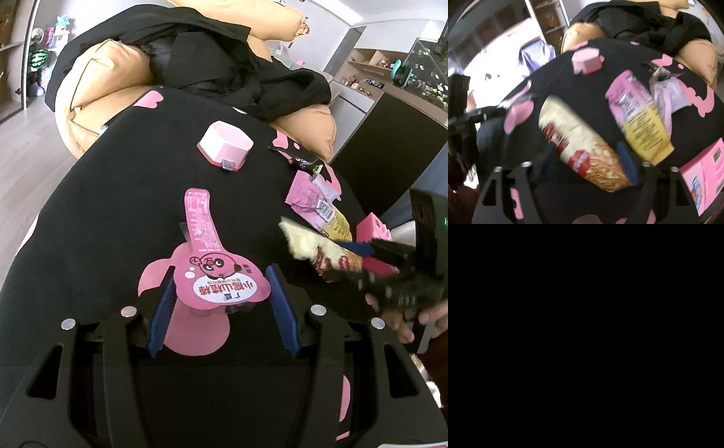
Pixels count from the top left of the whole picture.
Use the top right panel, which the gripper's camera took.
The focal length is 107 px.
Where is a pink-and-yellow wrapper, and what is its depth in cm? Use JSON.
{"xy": [639, 117], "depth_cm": 11.1}
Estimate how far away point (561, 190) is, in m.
0.108
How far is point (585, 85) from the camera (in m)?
0.198
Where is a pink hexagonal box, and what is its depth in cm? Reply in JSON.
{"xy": [587, 60], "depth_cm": 19.4}
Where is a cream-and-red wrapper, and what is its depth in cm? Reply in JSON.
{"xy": [584, 146], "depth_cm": 10.5}
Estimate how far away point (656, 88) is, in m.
0.145
